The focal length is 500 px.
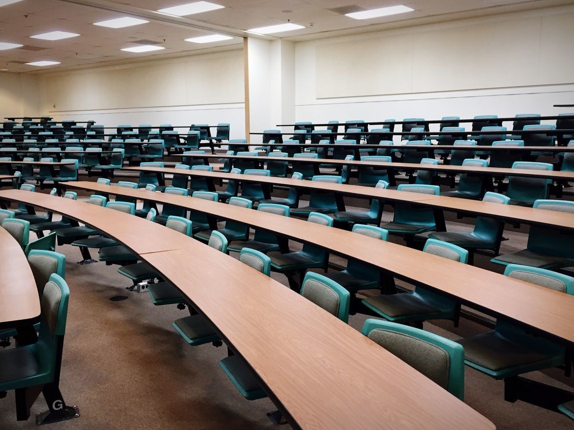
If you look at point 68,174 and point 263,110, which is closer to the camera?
point 68,174

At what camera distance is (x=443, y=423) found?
144 centimetres

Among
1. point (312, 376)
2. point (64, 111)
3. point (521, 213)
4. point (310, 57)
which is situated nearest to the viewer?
point (312, 376)

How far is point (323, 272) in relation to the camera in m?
4.62

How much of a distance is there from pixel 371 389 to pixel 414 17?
35.1 ft

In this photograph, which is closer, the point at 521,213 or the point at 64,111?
the point at 521,213

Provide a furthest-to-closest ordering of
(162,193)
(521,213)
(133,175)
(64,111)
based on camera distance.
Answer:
(64,111) > (133,175) > (162,193) > (521,213)

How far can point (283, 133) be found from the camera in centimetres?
1016

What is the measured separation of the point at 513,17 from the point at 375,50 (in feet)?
10.4

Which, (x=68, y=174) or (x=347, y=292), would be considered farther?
(x=68, y=174)

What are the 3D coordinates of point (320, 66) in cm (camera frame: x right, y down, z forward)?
(90, -399, 1343)

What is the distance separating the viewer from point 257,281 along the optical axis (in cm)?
275

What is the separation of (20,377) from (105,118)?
1828 centimetres

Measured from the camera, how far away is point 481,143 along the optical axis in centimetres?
789

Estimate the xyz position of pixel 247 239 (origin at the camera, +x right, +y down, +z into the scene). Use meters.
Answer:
(-0.39, 0.24, 4.95)

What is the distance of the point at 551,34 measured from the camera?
9.94 meters

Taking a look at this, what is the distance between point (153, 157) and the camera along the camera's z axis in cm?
1128

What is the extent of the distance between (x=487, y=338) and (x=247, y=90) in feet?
37.8

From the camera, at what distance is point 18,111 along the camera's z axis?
20972mm

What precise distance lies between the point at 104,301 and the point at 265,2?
6.98 meters

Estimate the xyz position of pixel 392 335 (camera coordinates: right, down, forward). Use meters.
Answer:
(0.42, 0.48, 1.99)

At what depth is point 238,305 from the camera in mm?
2373

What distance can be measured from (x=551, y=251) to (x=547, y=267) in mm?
355
